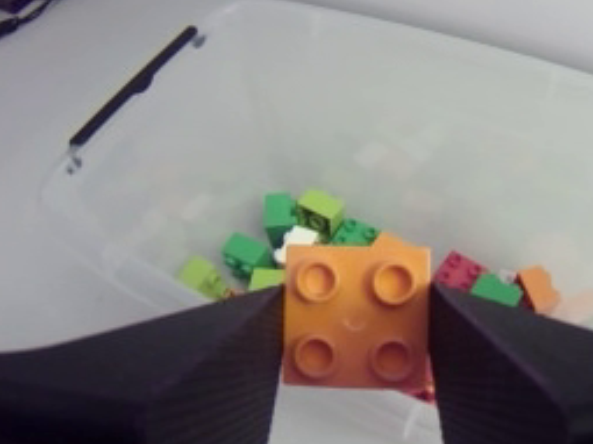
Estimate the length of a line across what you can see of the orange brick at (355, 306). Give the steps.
Physical span ≈ 2.9 cm
Edges: (352, 387), (358, 247)
Span in pixels = √((358 - 352)² + (387 - 247)²) = 140 px
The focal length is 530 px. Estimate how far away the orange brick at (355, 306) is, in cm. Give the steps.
Depth = focal length · physical span / span in pixels = 530 · 2.9 / 140 = 11.0 cm
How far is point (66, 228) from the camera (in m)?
0.22
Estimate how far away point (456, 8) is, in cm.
56.4
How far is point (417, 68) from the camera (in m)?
0.29
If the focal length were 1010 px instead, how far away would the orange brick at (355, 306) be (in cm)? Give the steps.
Depth = focal length · physical span / span in pixels = 1010 · 2.9 / 140 = 20.9 cm
